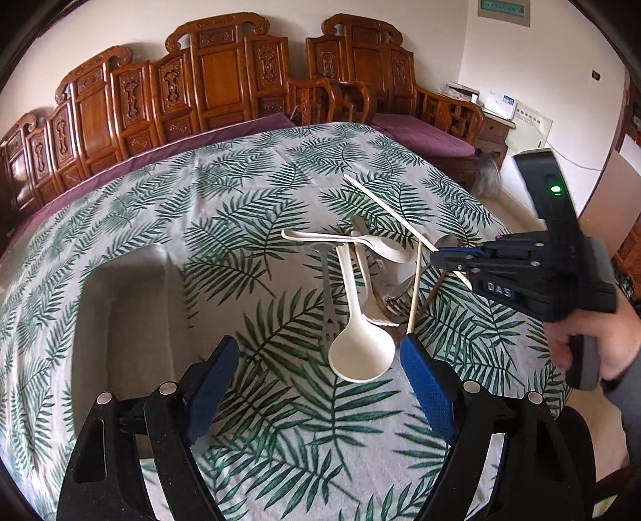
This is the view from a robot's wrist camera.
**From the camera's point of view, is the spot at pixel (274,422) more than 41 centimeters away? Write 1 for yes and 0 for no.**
0

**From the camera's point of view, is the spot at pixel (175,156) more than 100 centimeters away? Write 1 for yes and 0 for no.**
0

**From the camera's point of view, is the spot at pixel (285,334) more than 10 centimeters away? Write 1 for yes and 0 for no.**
1

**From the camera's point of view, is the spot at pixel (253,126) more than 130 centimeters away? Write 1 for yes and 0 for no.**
0

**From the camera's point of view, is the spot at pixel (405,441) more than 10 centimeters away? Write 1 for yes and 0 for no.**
1

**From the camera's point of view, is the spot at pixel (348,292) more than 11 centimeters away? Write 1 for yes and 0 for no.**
1

